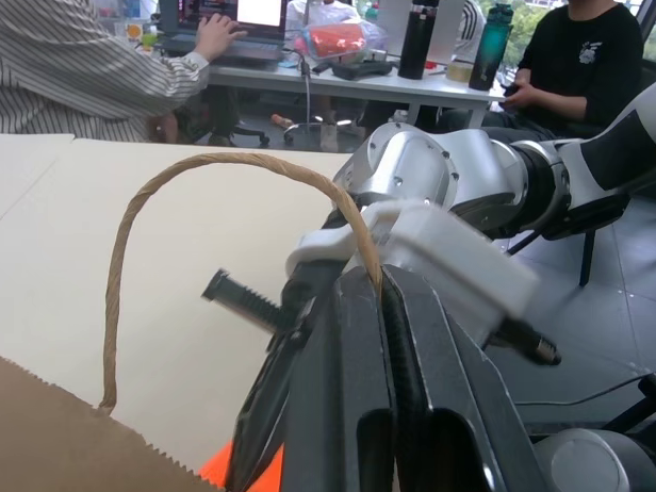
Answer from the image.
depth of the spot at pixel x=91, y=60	78 centimeters
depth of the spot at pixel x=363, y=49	104 centimeters
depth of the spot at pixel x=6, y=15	71 centimeters
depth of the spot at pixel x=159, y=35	103 centimeters
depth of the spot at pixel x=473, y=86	108 centimeters
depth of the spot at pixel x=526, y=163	29 centimeters
